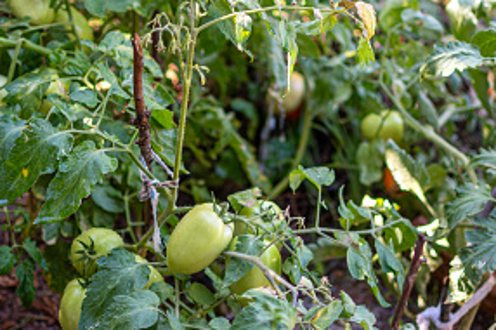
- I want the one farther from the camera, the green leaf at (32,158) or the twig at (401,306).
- The twig.
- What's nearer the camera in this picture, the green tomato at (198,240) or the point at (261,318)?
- The point at (261,318).
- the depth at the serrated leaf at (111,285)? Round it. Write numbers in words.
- Seventy-one centimetres.
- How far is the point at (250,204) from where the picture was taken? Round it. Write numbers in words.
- Eighty-one centimetres.
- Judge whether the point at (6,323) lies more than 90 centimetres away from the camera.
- Yep.
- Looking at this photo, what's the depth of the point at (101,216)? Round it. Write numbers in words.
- Ninety-five centimetres.
